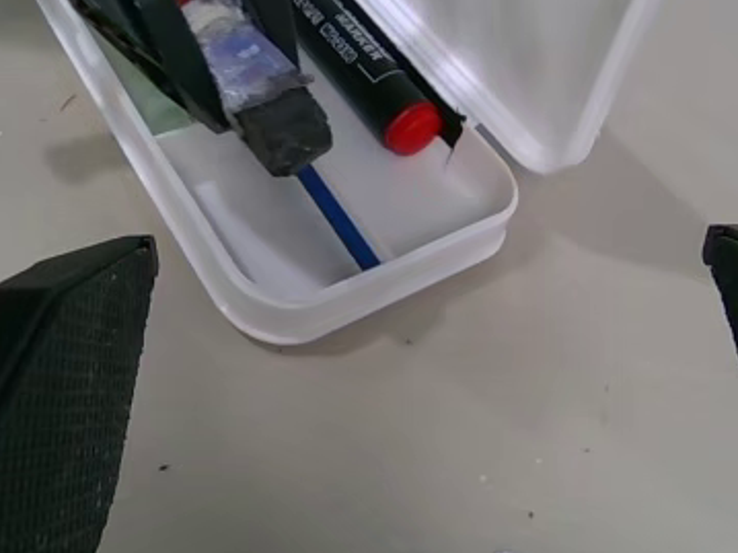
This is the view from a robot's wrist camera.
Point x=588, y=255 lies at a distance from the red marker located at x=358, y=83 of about 3.3 inches.
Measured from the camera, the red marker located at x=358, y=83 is 9.1 inches away.
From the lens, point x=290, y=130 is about 6.3 inches away.
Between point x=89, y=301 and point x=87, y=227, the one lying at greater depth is point x=87, y=227.
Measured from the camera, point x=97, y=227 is 8.5 inches away.
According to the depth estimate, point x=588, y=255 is 9.3 inches from the camera.
